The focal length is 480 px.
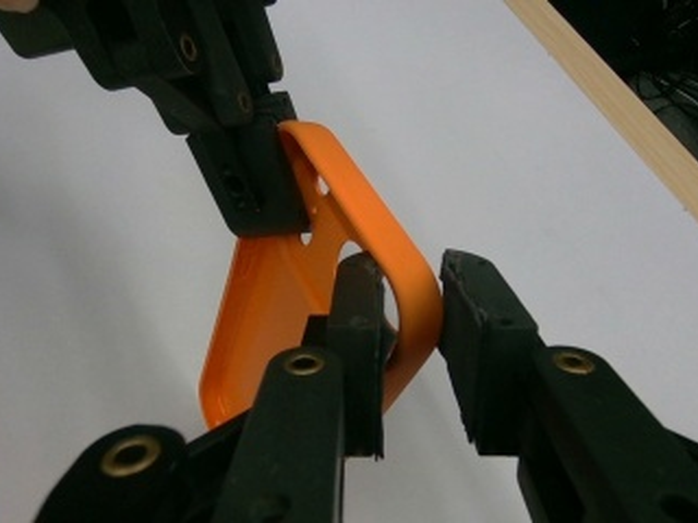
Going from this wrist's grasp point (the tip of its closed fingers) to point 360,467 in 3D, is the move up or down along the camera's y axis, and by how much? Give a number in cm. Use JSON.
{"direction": "down", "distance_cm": 10.0}

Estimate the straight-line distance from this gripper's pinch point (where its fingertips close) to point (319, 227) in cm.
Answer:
3.1

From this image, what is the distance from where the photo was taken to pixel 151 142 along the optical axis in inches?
12.62

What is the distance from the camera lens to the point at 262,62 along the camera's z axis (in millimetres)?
136

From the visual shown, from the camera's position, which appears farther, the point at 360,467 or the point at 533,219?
the point at 533,219

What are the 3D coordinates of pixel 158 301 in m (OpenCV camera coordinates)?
(-0.105, 0.022, 0.268)

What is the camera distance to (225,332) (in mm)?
181

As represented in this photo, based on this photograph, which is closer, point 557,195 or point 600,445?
point 600,445

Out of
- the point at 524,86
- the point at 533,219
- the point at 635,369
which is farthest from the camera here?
the point at 524,86

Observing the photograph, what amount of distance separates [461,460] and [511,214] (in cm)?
18.1

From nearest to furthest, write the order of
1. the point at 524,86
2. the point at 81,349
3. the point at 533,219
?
the point at 81,349
the point at 533,219
the point at 524,86

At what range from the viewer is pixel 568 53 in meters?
0.499

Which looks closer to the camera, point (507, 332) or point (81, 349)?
point (507, 332)

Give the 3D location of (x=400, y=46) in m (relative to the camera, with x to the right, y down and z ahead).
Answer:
(0.046, -0.193, 0.422)

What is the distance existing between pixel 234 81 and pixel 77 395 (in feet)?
0.639

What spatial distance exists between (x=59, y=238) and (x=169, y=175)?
7.3 centimetres

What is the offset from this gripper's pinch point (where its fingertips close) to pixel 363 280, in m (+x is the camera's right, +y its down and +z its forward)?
(-0.012, -0.003, -0.023)

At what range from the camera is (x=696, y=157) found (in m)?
1.448

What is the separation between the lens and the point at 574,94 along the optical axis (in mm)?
435

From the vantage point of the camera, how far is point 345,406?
72 mm

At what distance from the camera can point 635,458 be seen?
4.9 centimetres

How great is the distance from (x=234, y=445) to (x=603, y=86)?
0.547m

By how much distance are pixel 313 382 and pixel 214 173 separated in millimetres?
84

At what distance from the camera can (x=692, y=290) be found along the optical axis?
0.341 m

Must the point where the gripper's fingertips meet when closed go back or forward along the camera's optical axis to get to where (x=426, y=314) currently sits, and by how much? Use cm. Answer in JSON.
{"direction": "back", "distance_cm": 2.4}

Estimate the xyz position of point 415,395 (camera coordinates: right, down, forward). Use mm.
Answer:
(38, 76, 266)
